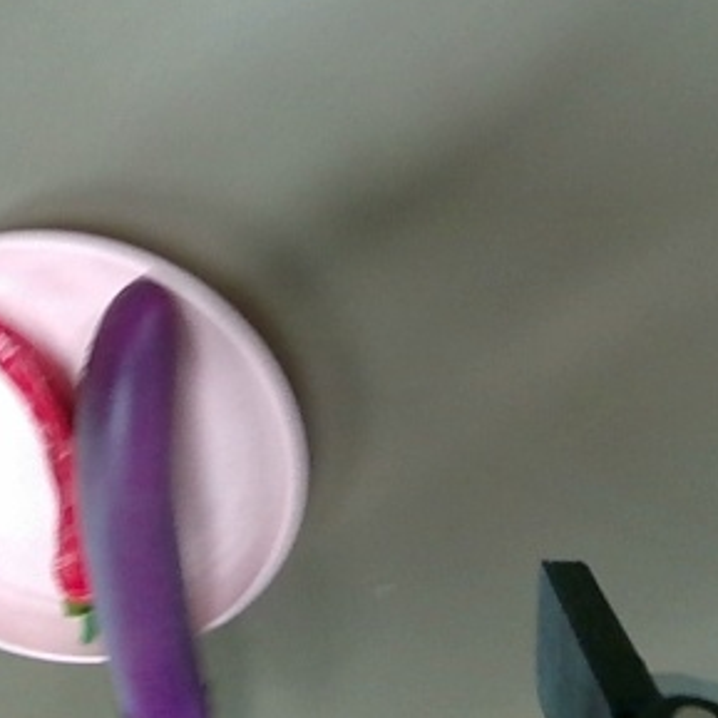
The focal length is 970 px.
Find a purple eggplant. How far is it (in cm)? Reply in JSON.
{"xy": [130, 373], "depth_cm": 36.8}
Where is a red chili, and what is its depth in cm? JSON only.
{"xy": [21, 361], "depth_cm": 40.0}
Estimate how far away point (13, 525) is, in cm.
43.3
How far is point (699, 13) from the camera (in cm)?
35.2
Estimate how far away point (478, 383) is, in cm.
40.3
